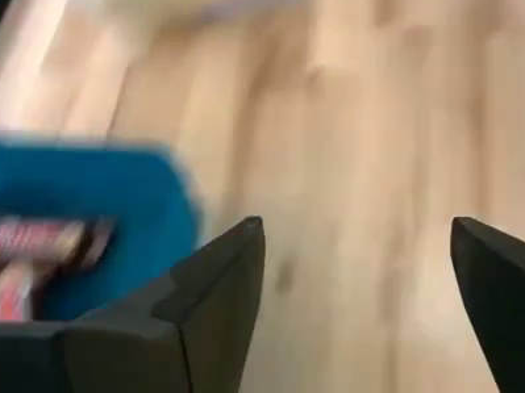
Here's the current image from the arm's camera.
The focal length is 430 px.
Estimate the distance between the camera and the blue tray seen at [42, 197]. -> 295 millimeters
